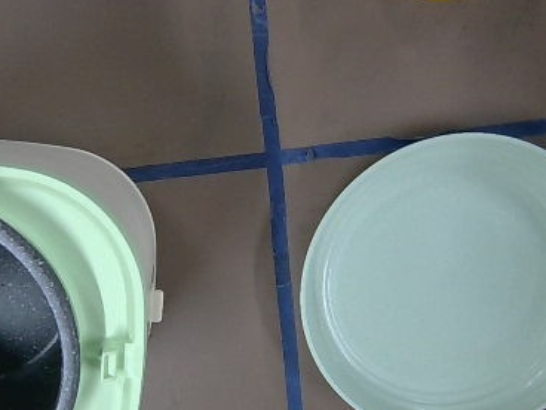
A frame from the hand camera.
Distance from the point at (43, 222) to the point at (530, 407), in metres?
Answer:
0.354 metres or so.
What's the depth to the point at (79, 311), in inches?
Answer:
11.3 inches or so.
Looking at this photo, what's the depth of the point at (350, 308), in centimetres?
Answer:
Looks like 45.3 centimetres.
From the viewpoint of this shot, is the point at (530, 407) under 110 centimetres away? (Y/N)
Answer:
Y
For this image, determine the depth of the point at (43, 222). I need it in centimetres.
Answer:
Roughly 27.1 centimetres from the viewpoint.
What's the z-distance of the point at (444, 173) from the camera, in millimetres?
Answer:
442 millimetres or so.
